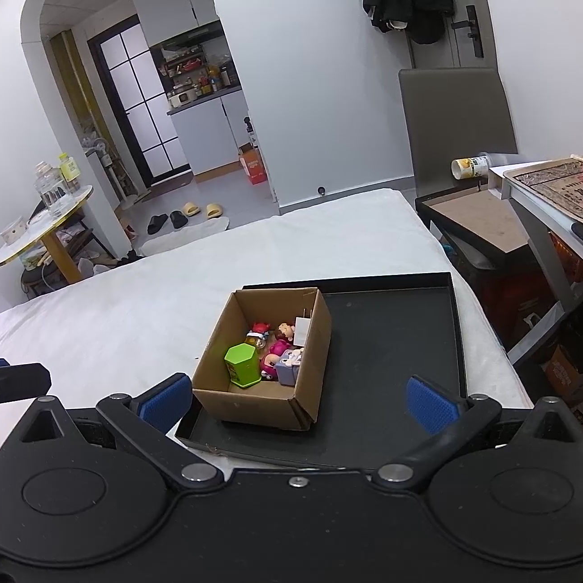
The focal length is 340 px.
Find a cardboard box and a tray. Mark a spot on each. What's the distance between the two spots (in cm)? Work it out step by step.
Cardboard box: at (270, 403), depth: about 40.3 cm
Tray: at (394, 328), depth: about 54.5 cm
Offset across the image: about 21.3 cm
Depth offset = 54.5 - 40.3 = 14.2 cm
Total distance = sqrt(offset across the image^2 + depth offset^2) = sqrt(21.3^2 + 14.2^2) = 25.6 cm
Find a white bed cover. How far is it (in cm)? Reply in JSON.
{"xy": [130, 326], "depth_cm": 75.6}
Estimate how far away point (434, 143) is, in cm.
89.0
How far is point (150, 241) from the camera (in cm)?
219.4
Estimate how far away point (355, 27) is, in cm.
128.4
